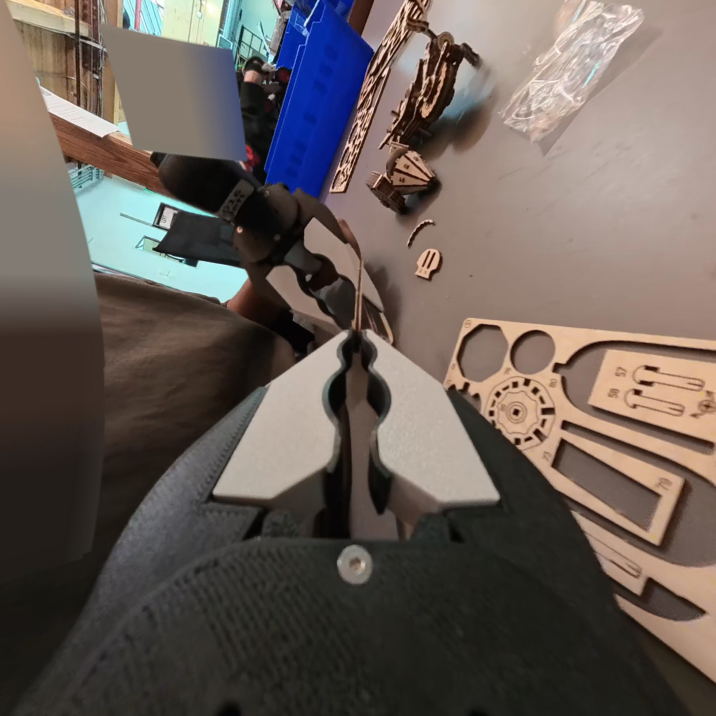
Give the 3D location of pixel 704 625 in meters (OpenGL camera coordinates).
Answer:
(0.095, -0.073, -0.083)

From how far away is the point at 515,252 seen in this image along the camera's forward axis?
0.17 metres

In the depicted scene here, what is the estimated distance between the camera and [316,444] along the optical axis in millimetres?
76

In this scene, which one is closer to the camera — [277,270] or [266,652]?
[266,652]

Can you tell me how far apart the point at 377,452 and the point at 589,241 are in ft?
0.46

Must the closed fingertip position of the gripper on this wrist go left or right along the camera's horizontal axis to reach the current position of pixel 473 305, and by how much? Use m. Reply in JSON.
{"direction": "right", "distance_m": 0.071}

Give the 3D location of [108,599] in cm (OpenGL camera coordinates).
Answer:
(-4.1, -3.9, -4.9)

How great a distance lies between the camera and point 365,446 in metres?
0.26

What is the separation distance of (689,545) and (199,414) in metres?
0.30

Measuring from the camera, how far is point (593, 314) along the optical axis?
12.7 centimetres

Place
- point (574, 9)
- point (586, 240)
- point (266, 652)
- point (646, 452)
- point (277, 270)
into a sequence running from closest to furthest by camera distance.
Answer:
point (266, 652), point (646, 452), point (586, 240), point (574, 9), point (277, 270)

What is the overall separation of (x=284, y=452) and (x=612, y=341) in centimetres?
13.0

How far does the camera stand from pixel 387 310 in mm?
276

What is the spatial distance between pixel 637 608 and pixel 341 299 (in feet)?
1.08

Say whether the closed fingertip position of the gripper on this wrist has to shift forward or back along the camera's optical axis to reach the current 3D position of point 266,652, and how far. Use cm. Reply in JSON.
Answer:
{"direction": "back", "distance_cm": 11.2}

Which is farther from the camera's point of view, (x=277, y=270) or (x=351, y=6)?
(x=351, y=6)

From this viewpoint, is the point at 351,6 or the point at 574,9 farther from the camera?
the point at 351,6

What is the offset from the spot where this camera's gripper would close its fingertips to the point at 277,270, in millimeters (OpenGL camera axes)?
(-73, 65, -122)

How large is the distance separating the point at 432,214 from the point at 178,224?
1.56 metres

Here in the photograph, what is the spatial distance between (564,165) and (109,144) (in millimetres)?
2123

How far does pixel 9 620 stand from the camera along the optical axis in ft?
0.53

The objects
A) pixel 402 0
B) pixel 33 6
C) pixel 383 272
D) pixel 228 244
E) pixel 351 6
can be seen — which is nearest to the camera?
pixel 383 272

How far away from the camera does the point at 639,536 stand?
0.10m

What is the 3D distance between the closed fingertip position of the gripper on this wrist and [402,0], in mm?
592

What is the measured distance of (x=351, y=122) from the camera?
52.4cm

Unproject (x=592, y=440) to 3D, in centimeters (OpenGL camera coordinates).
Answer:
(9.1, -3.2, -11.6)

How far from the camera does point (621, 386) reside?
11.1 cm
